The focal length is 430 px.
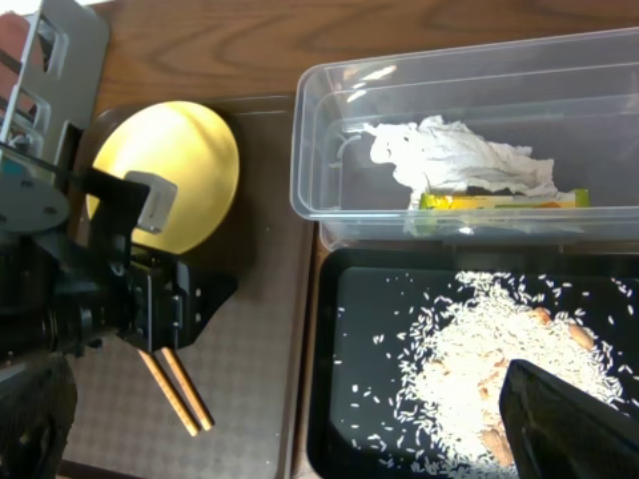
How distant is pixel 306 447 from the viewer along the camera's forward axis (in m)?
0.360

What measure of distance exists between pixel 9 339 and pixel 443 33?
46.4 cm

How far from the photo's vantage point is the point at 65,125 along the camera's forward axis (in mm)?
488

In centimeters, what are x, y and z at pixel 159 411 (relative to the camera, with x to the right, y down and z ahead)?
(-15.5, 16.7, 40.5)

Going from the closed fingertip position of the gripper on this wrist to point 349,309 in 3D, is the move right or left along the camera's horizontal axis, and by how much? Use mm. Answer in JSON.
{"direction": "right", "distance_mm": 35}

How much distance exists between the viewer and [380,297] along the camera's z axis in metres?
0.394

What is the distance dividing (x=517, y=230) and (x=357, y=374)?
0.574 feet

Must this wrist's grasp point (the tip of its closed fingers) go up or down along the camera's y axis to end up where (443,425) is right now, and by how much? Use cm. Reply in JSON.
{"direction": "down", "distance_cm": 11.5}

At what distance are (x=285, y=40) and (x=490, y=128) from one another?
0.246 m

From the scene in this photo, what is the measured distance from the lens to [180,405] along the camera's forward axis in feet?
1.315

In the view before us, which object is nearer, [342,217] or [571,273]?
[342,217]

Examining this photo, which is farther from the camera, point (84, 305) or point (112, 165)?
point (112, 165)

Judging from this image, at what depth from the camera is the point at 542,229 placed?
1.081 feet

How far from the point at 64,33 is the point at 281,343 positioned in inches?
17.49

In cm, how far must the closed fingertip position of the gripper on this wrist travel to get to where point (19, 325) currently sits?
23.0

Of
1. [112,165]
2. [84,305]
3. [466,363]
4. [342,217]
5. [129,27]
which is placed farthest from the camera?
[129,27]

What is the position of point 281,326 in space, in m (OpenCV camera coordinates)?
(-0.036, 0.082, 0.404)

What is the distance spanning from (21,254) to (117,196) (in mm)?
102

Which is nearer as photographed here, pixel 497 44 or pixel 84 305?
pixel 84 305

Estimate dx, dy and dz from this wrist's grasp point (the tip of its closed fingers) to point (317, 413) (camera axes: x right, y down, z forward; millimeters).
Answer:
(6, 115, 278)

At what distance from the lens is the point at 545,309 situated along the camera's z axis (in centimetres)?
36.5

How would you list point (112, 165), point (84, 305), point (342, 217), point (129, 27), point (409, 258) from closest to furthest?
1. point (84, 305)
2. point (342, 217)
3. point (409, 258)
4. point (112, 165)
5. point (129, 27)

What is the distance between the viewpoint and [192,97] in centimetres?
50.0

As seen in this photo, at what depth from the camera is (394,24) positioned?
1.534ft

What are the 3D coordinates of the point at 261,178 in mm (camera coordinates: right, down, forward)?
(-61, -63, 449)

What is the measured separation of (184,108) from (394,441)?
392mm

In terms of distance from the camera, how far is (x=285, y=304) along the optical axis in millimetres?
409
